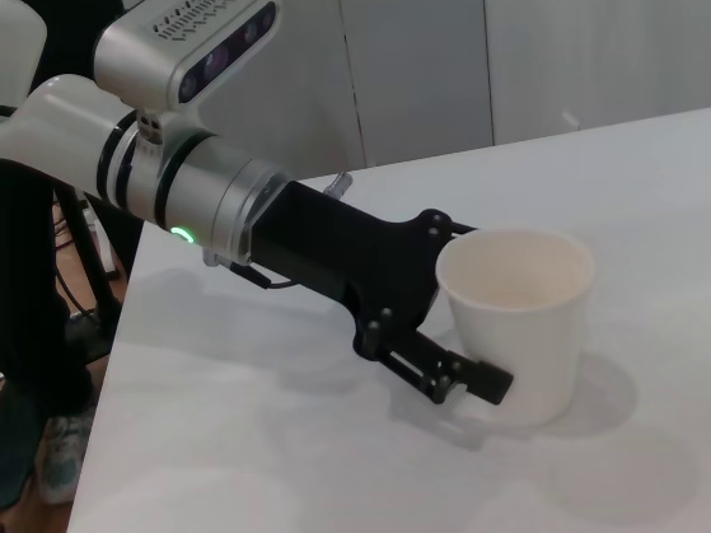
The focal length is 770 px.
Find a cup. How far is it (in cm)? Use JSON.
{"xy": [515, 285], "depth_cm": 39.4}
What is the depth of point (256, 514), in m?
0.362
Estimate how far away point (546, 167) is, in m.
0.679
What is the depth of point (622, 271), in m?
0.520
